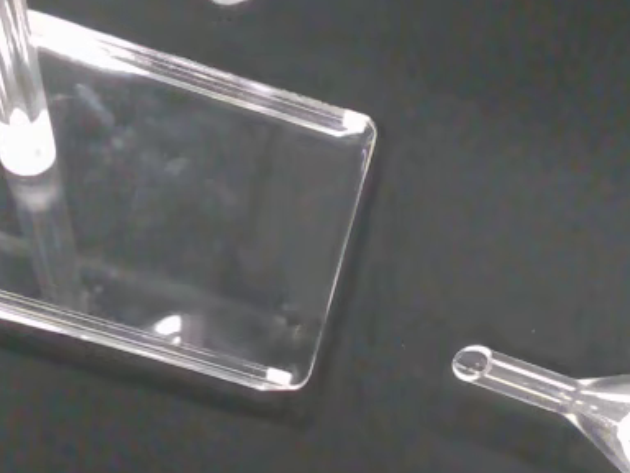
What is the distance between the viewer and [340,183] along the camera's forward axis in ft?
1.060

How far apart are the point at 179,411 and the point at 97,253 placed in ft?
0.177

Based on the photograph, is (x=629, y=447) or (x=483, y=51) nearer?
(x=629, y=447)

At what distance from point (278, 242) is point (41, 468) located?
0.311 feet

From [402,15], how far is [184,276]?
0.411 feet

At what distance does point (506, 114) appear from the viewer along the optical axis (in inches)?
13.55

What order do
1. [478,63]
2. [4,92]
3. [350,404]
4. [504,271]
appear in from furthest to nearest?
[478,63] → [504,271] → [350,404] → [4,92]

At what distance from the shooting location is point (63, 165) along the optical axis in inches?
12.27

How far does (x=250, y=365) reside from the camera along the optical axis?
0.968ft

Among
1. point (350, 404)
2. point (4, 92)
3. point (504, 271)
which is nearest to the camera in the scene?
point (4, 92)

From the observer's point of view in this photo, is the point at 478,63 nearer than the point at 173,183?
No

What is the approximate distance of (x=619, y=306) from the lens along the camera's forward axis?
320mm

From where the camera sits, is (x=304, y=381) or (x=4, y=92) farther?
(x=304, y=381)

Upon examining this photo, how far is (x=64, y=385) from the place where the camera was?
0.938 ft

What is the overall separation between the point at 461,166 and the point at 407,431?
92mm

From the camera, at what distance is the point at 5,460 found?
276 mm

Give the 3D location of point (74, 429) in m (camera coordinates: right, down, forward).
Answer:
(-0.067, 0.054, 0.282)

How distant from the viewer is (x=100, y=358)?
29.0 centimetres

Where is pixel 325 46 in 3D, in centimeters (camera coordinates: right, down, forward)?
(0.4, -6.5, 34.5)

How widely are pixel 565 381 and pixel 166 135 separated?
5.74 inches

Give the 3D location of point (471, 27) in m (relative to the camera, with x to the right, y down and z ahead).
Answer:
(0.056, -0.074, 0.357)

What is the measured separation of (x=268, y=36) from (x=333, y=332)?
10.7 centimetres

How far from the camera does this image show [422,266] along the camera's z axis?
317mm
